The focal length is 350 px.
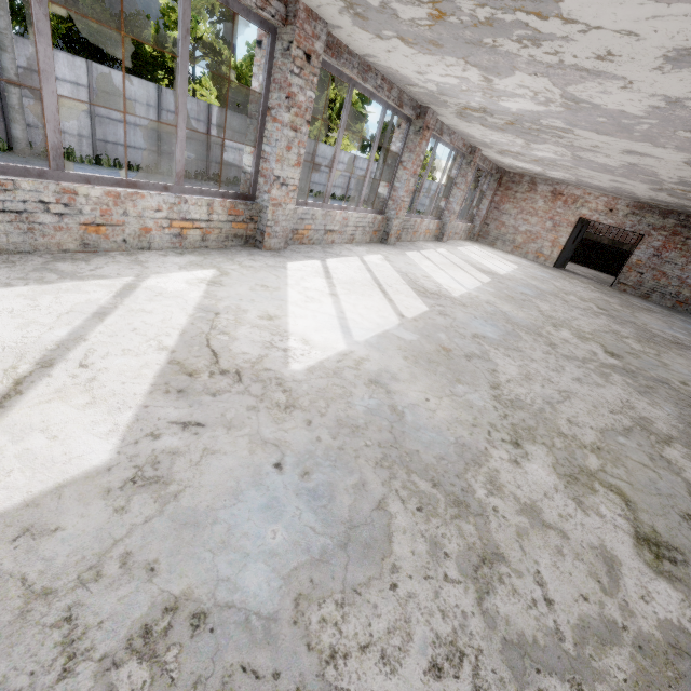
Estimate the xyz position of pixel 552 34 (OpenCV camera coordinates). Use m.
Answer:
(2.04, -3.07, 3.41)

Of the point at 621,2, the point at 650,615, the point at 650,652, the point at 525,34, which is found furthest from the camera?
the point at 525,34

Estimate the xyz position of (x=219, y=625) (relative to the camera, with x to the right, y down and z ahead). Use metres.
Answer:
(-0.47, 1.04, 1.28)

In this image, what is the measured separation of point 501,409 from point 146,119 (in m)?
20.6

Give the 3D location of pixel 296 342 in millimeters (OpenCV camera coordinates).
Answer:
(-470, -26, 3309)

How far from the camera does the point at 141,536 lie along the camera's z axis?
1.48m

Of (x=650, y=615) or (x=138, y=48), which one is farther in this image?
(x=138, y=48)

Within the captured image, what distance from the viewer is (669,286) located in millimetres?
13508

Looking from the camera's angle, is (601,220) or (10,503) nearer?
(10,503)

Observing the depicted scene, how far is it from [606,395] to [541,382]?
2.95 ft

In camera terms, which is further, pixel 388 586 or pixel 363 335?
pixel 363 335

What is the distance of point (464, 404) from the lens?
3121 millimetres

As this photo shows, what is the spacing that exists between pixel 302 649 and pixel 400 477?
1045 mm

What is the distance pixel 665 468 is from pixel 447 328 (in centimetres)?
258

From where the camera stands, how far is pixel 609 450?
3.07 meters

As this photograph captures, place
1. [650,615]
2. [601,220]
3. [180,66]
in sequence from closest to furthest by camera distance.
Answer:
1. [650,615]
2. [180,66]
3. [601,220]

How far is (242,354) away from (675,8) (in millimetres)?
4221

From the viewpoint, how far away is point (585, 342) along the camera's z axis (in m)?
5.96

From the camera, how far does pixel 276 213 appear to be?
18.5 feet

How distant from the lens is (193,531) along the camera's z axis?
155 cm

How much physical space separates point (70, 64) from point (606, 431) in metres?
20.6

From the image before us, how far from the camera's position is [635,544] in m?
2.17

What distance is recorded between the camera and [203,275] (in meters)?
4.16
